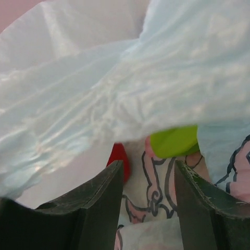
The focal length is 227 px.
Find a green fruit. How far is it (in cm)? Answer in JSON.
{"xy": [176, 142], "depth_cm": 18.5}
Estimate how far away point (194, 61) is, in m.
0.19
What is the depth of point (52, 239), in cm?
5.0
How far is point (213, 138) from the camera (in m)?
0.18
